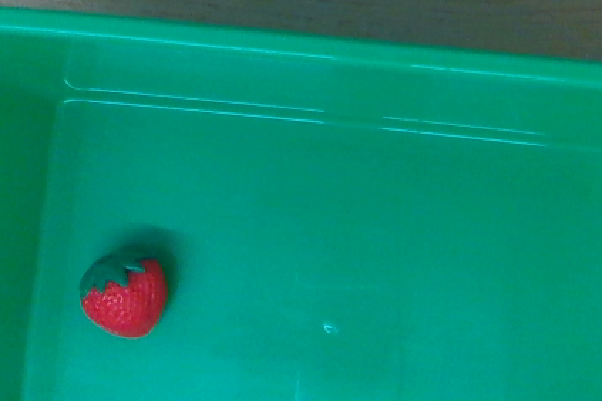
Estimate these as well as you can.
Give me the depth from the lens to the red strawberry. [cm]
45.8 cm
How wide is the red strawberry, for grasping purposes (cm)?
4.6 cm
